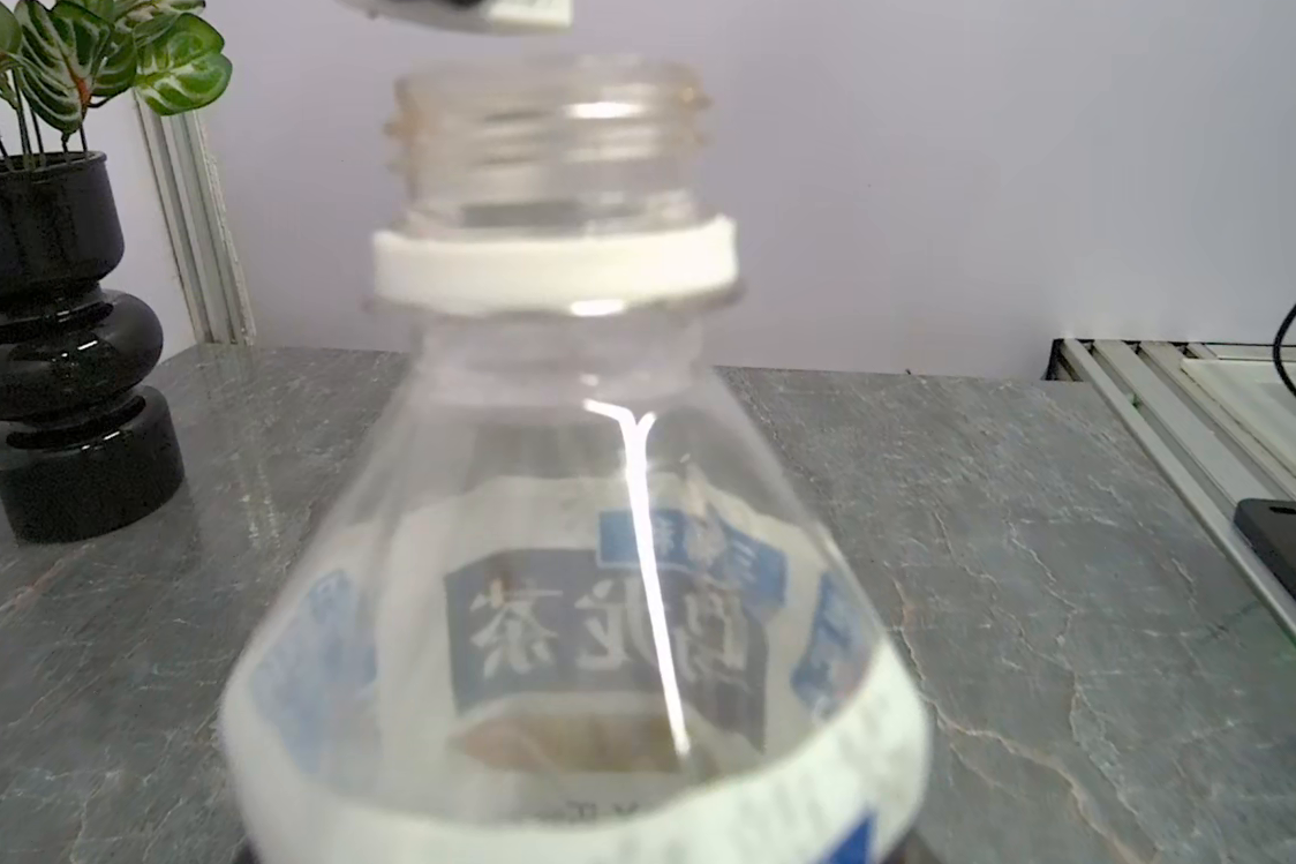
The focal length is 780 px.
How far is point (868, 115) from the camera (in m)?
0.552
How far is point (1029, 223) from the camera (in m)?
0.556
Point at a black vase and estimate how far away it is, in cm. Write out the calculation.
Location: (15, 230)
Endpoints: (2, 160), (93, 534)
Span in pixels = √((93 - 2)² + (534 - 160)²) = 385 px
Actual span ≈ 18.1 cm
Depth = focal length · actual span / span in pixels = 780 · 18.1 / 385 = 36.7 cm
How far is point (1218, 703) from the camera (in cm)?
27.4
